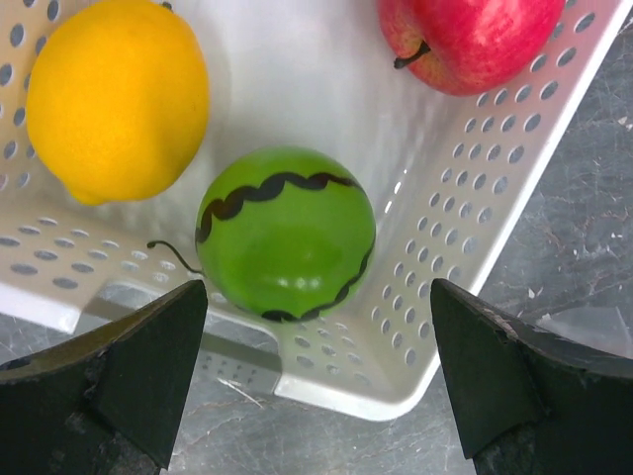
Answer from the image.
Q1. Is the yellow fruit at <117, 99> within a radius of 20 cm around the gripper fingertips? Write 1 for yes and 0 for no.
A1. 1

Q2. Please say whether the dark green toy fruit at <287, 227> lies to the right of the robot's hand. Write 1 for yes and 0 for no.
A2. 0

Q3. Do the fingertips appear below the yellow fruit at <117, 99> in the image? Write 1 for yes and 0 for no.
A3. 1

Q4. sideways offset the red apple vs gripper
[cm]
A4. 6.2 cm to the right

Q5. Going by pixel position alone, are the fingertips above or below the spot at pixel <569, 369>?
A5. above

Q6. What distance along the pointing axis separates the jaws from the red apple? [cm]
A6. 8.2 cm

